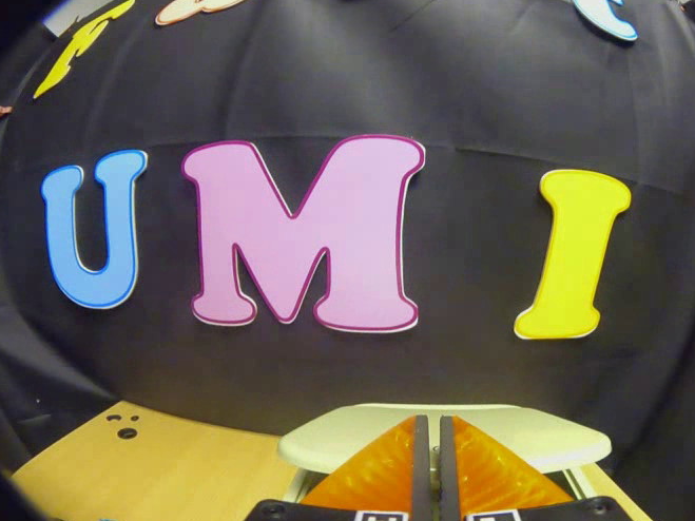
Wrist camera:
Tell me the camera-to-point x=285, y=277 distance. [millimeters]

484 millimetres

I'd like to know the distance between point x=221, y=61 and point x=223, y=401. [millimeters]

665 millimetres

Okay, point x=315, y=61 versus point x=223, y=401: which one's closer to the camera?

Point x=315, y=61

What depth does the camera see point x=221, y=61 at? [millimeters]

419 millimetres

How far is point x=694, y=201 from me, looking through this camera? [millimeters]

367 millimetres

